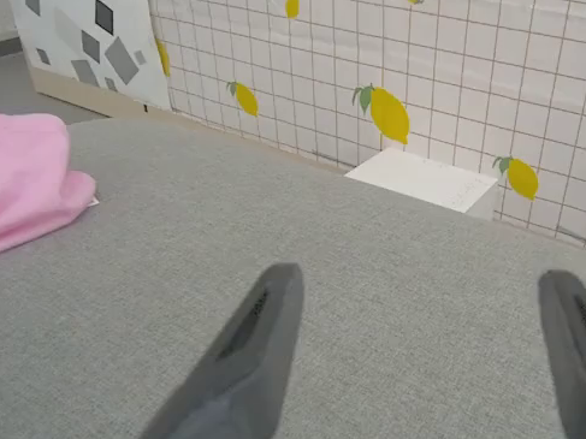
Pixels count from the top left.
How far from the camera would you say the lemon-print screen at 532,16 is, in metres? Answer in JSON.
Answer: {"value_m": 0.802}
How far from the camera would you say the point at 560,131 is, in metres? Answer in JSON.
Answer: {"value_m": 0.843}
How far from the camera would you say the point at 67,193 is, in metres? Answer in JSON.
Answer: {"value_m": 0.447}
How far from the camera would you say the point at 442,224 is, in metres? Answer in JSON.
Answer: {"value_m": 0.439}
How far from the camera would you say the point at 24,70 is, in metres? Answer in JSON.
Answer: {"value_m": 1.981}
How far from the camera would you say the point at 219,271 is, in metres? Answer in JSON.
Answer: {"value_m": 0.390}
